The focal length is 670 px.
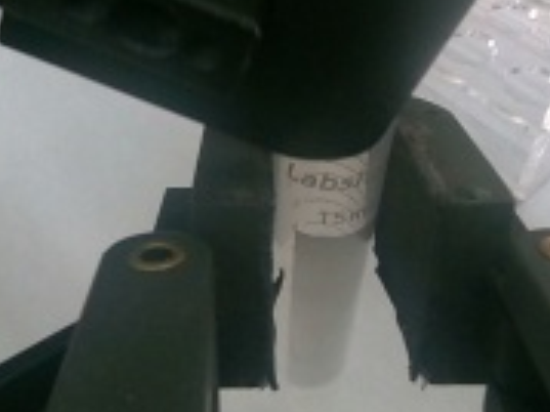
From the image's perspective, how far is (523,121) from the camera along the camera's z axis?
20.3 cm

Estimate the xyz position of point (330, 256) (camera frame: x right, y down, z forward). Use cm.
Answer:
(0.8, 0.7, 9.4)

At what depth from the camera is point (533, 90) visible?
19.3cm

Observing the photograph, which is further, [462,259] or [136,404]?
[462,259]

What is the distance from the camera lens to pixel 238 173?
0.082 metres

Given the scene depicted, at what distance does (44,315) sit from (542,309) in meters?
0.157

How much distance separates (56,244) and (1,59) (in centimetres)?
9.5

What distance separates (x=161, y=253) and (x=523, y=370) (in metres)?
0.042

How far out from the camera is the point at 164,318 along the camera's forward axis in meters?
0.064

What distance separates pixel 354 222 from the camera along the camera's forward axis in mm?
91

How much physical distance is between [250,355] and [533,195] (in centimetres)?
16.5

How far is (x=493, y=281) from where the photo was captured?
0.079 m

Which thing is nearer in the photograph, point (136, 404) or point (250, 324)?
point (136, 404)

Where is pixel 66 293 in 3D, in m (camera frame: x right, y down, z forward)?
(-0.061, 0.025, 0.196)

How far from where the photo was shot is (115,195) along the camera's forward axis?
21.8 centimetres

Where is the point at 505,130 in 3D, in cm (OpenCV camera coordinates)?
(7.3, -2.4, 21.1)

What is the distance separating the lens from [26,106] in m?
0.243

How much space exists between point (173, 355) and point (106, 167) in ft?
0.571

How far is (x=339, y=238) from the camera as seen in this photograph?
0.092 metres

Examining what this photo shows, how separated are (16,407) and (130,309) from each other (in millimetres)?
15
